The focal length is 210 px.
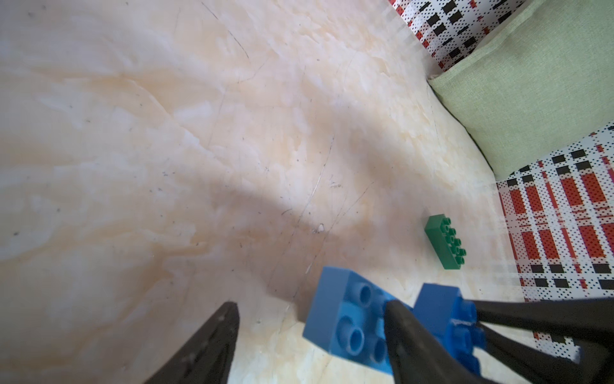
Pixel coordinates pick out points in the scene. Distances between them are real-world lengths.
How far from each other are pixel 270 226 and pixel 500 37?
1.679ft

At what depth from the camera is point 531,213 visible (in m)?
0.585

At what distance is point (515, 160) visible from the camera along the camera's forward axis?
0.539m

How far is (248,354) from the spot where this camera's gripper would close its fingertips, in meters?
0.062

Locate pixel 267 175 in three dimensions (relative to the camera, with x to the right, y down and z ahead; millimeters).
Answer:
(-32, -10, 163)

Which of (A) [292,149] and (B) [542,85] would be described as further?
(B) [542,85]

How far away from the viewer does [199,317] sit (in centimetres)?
11.6

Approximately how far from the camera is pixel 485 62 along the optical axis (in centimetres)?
39.1

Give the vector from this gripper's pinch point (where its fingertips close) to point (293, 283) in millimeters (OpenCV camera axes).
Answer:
(-12, 12, 60)

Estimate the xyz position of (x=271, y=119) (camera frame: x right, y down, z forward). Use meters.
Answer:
(-0.032, -0.055, 0.179)

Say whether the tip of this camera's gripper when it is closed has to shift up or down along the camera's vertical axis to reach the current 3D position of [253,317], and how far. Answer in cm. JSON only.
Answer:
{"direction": "down", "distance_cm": 2.3}

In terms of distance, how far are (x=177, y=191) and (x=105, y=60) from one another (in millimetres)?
77

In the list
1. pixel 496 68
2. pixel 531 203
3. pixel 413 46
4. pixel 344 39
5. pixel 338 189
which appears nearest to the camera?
pixel 338 189

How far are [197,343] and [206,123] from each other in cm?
12.1

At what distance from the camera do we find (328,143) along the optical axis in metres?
0.215

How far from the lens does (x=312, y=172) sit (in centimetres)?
19.2

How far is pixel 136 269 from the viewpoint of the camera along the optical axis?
0.346 ft

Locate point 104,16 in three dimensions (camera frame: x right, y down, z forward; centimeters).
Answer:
(-11.8, -9.3, 12.3)

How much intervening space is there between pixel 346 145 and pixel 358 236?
9.1 cm

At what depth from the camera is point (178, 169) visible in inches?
5.02

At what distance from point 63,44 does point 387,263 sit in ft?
0.904

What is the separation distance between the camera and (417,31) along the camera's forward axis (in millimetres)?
507

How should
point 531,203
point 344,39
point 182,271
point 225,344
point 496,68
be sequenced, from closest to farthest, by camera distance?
point 225,344, point 182,271, point 344,39, point 496,68, point 531,203

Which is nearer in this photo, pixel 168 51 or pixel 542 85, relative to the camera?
pixel 168 51

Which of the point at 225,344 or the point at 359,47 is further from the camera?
the point at 359,47

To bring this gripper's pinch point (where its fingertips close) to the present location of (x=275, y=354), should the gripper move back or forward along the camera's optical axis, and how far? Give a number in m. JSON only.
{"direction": "forward", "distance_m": 0.040}

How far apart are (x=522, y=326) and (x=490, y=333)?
0.022 meters
